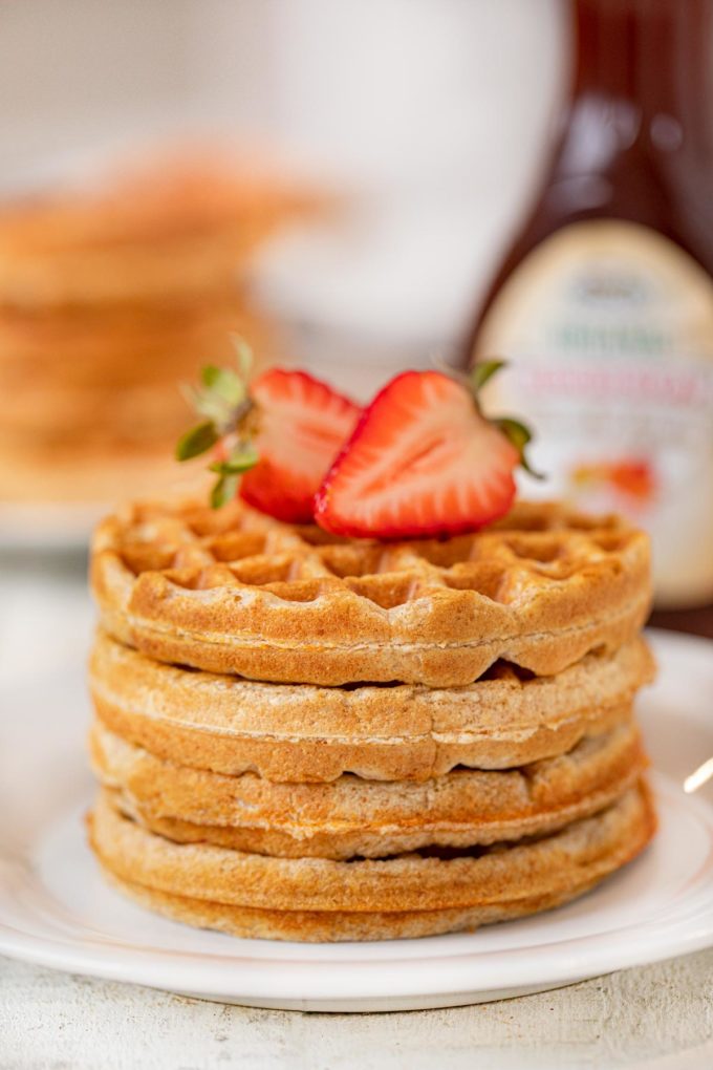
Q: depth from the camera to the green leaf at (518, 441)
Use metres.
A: 0.450 metres
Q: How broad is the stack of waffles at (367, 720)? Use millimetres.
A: 95 millimetres
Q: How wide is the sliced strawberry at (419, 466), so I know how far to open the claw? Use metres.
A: 0.030 metres
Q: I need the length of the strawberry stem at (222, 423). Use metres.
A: 0.033 metres
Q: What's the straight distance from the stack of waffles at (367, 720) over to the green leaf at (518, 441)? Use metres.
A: 0.077 metres
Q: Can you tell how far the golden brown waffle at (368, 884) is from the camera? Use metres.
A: 0.407 metres
